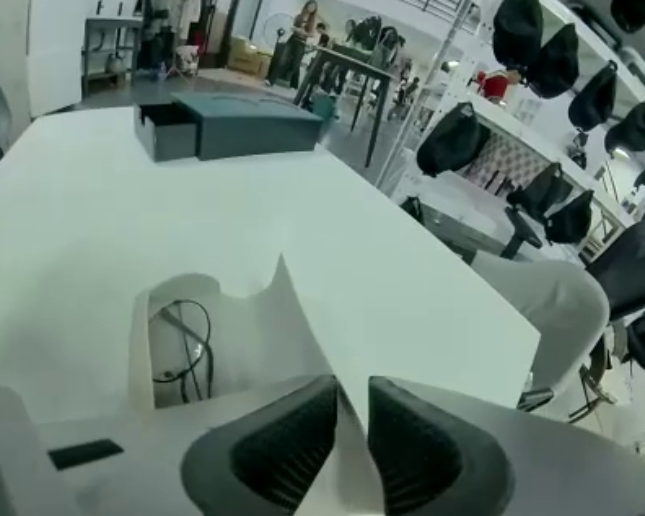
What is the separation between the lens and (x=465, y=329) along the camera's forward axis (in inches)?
9.52

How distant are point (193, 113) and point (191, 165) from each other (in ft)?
0.264

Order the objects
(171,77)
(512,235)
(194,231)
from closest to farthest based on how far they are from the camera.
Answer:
(194,231) < (512,235) < (171,77)

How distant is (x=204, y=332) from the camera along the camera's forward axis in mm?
171

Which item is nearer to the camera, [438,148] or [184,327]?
[184,327]

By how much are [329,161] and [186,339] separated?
16.27 inches

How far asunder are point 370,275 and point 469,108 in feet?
2.314

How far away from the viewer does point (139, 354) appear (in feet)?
0.463

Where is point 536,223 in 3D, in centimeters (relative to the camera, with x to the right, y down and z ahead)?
(86.6, -14.2, 78.5)

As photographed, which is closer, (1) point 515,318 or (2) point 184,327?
(2) point 184,327

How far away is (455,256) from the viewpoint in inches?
13.79

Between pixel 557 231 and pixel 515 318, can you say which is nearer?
pixel 515 318

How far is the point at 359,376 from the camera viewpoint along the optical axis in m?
0.178

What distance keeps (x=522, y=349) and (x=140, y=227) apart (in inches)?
17.76

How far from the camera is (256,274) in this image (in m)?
0.224

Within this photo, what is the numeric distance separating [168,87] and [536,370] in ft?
13.633

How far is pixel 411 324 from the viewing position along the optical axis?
0.229 meters

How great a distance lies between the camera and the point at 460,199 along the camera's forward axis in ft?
2.863

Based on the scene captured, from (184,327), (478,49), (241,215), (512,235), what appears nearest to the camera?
(184,327)

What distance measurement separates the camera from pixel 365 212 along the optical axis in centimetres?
36.8

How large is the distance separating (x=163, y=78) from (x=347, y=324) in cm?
410.3

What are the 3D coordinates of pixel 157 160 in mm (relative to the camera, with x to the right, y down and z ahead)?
(-231, -133, 301)

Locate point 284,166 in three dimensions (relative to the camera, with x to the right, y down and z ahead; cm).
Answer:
(-6.6, -15.2, 40.0)
